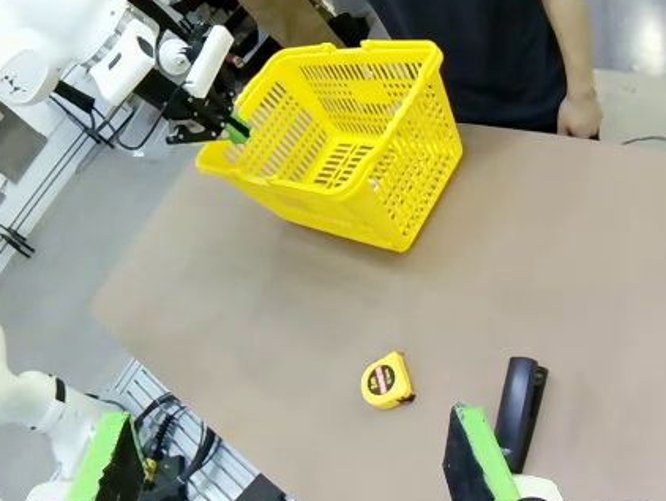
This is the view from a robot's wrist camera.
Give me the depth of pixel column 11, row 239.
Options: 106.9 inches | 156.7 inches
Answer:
156.7 inches
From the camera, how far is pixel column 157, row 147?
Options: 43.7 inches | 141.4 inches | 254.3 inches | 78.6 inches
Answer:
141.4 inches
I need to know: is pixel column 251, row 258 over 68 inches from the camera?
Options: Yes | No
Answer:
No
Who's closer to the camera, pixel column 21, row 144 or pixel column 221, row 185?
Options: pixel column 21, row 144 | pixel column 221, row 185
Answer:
pixel column 221, row 185
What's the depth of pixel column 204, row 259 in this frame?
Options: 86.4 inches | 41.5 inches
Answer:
41.5 inches
